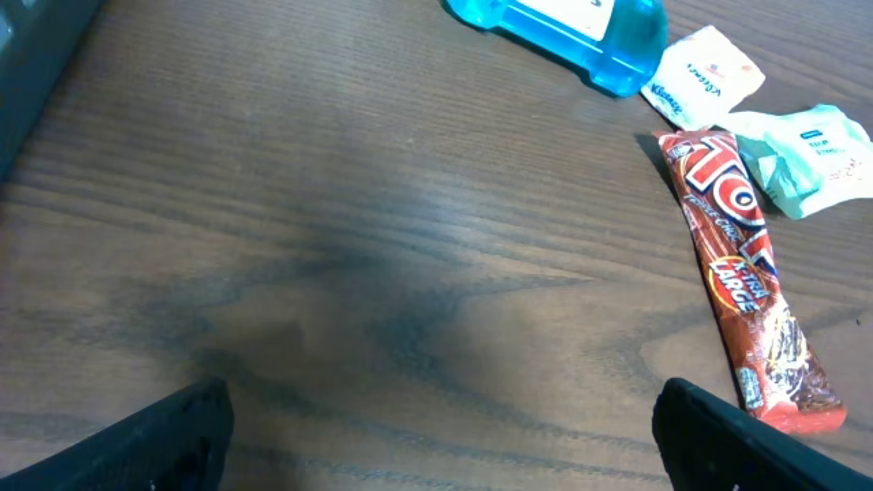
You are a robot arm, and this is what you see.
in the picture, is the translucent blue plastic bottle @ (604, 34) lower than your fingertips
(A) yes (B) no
(B)
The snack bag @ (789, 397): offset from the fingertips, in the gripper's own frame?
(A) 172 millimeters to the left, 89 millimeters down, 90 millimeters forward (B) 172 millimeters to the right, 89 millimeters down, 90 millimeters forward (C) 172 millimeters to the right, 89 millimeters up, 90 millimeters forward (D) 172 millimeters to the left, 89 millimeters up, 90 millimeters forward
(B)
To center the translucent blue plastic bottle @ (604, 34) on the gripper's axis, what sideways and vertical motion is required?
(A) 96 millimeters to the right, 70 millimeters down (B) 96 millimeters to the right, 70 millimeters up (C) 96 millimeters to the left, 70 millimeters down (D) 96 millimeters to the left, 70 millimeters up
(B)
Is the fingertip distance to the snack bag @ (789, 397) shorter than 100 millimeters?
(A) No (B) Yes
(A)
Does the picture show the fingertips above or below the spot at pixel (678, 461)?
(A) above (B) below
(A)
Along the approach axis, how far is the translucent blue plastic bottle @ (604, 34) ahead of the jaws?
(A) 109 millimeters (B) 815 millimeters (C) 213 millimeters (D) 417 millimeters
(C)
